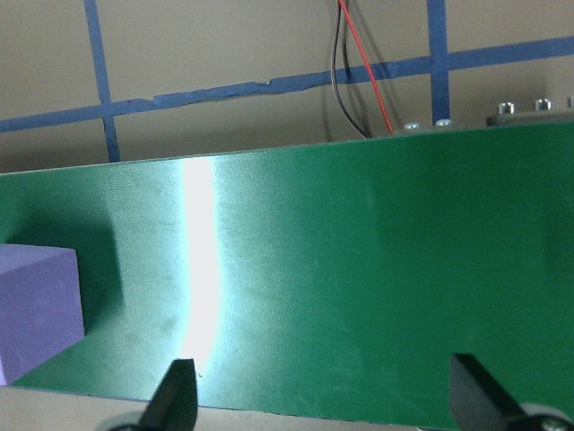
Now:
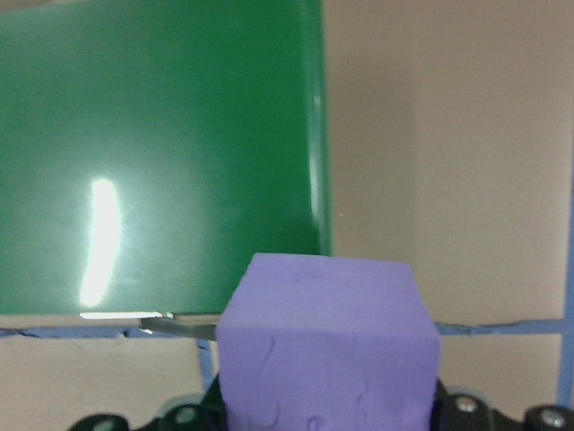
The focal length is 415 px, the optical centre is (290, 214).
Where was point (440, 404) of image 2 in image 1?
on the gripper
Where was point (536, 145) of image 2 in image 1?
out of view
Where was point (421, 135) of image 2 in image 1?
out of view
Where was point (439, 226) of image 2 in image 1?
out of view
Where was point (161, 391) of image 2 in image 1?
out of view
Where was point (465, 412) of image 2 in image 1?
on the gripper
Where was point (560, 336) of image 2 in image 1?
out of view
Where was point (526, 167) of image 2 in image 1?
out of view
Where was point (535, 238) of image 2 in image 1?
out of view
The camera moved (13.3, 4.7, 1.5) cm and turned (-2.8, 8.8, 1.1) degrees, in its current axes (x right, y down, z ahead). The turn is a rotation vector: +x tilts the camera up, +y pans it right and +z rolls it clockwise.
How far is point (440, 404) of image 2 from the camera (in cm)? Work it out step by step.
Match in image 1: it moves with the camera, so can't triangulate
Estimated depth ~ 11.3 cm
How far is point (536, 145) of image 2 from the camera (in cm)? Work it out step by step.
Match in image 1: out of view, so can't triangulate
Estimated depth ~ 23.7 cm
